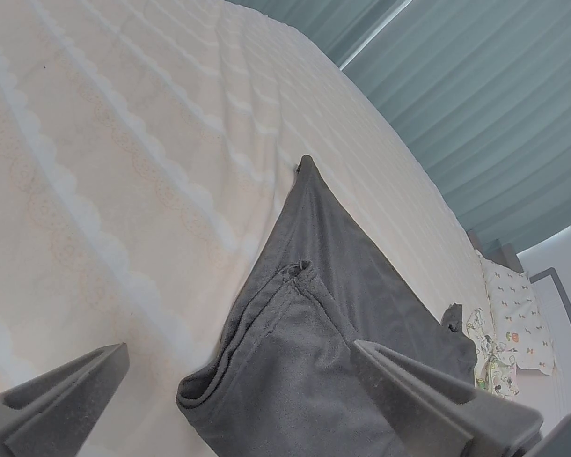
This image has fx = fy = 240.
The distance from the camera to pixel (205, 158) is 19.6 centimeters.
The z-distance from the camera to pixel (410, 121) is 139.1 centimeters.
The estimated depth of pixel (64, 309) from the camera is 8.4 centimeters.
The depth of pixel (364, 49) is 124.6 centimeters.
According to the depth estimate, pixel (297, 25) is 127.5 centimeters from the camera.
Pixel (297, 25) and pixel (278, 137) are 152.3 centimeters apart.
